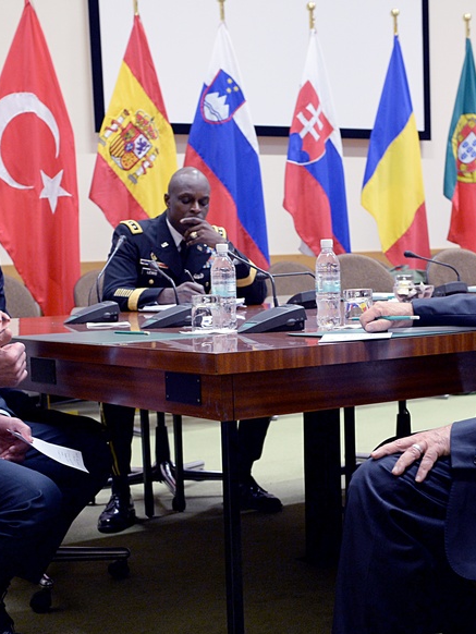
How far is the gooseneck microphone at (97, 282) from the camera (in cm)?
286.1
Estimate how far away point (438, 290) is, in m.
3.008
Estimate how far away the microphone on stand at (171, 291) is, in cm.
252.7
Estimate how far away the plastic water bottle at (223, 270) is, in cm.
252.9
